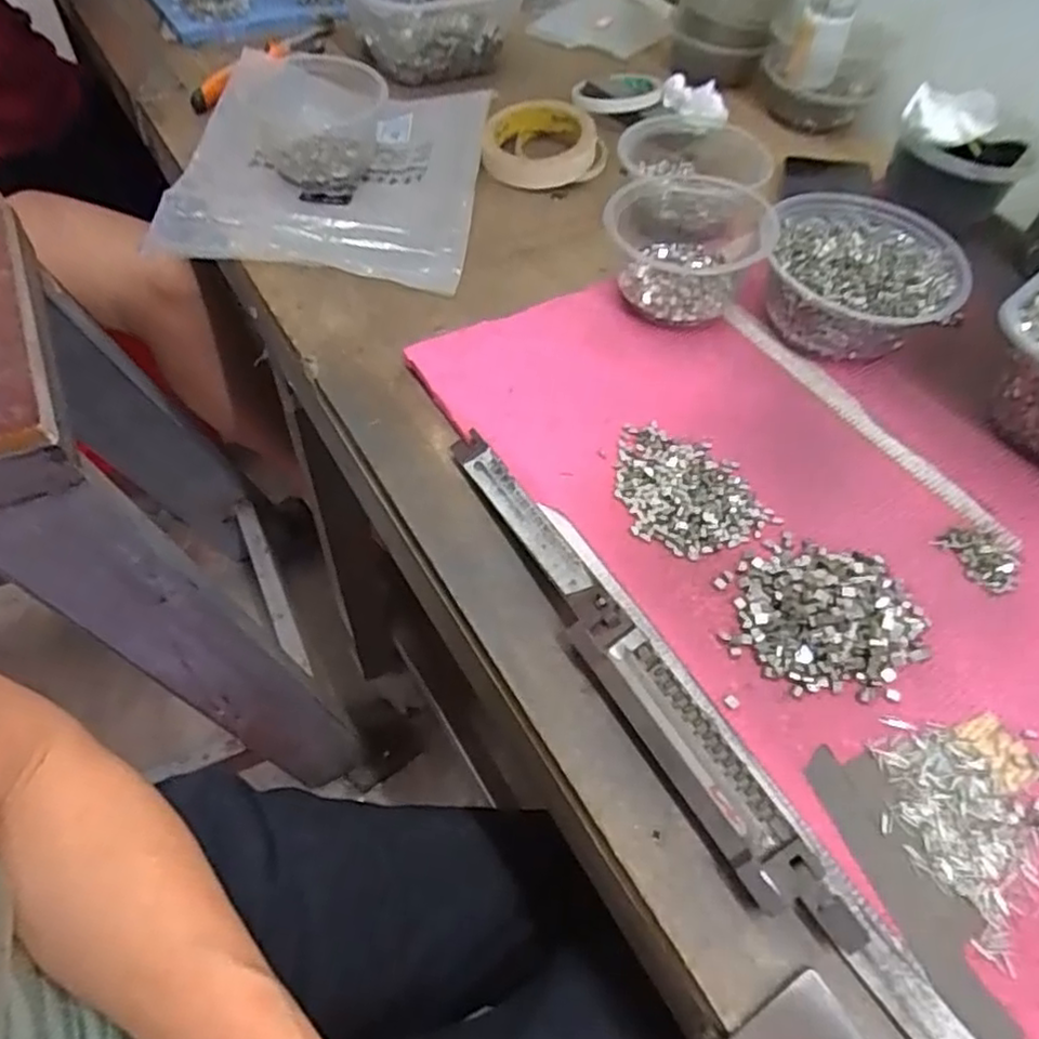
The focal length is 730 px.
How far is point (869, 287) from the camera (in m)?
0.47
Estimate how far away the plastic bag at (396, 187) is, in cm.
60.5
